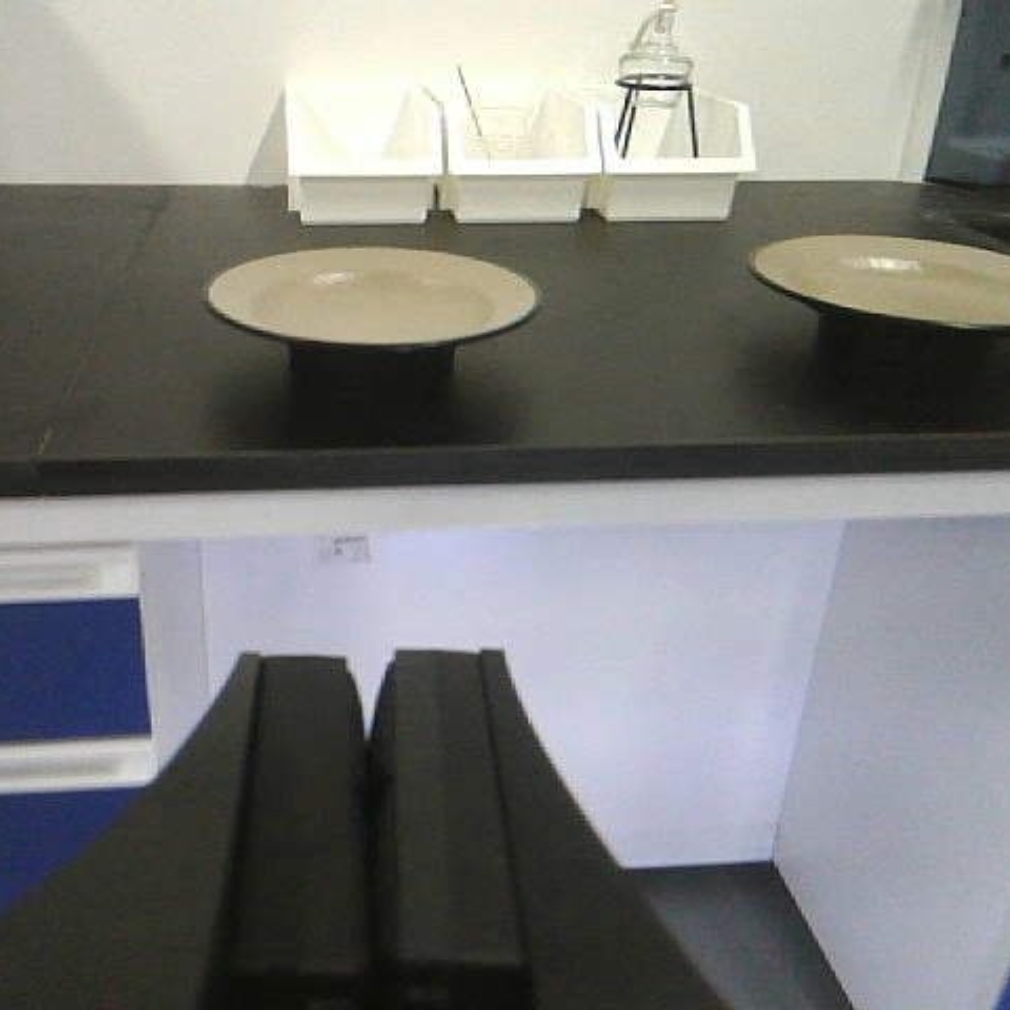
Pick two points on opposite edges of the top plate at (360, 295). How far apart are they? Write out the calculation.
True span ≈ 21.9 cm
Endpoints: (209, 289), (535, 304)
Span in the image = √((535 − 209)² + (304 − 289)²) = 326 px
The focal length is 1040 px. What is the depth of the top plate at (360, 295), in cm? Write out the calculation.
Distance from the camera = focal length × true span ÷ span in the image = 1040 × 21.9 ÷ 326 = 69.9 cm
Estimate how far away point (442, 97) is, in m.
1.146
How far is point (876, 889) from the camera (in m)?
1.049
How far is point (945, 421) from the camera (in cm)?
63.9
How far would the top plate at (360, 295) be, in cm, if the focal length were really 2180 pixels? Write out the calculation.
Distance from the camera = focal length × true span ÷ span in the image = 2180 × 21.9 ÷ 326 = 146.4 cm
